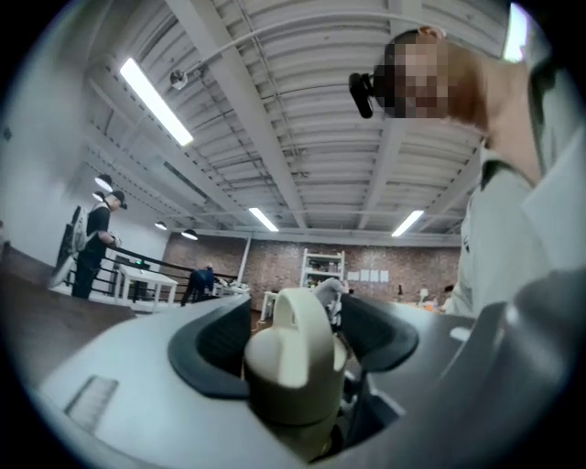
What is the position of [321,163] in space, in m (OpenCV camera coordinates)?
(0.451, -1.068, 2.025)

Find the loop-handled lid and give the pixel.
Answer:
(294,358)

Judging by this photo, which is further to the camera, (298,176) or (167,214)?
(167,214)

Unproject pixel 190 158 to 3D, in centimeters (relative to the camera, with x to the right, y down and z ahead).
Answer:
(-194.1, -137.1, 208.6)

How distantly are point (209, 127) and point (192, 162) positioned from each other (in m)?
0.985

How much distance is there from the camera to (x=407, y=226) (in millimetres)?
2371

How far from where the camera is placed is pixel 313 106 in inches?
48.49

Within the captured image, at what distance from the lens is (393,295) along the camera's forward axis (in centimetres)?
298.3

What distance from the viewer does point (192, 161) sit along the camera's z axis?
84.63 inches

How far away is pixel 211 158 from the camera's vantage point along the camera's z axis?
208.2 cm

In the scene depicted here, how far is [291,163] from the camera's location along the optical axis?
82.71 inches

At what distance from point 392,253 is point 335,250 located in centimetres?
164.8

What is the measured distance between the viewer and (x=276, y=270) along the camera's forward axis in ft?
12.892

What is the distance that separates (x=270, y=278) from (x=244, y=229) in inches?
72.22

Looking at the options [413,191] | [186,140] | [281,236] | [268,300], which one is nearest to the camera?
[186,140]

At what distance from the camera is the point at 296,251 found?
403.6cm

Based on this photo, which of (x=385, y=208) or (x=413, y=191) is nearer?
(x=413, y=191)

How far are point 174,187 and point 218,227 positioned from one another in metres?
2.261
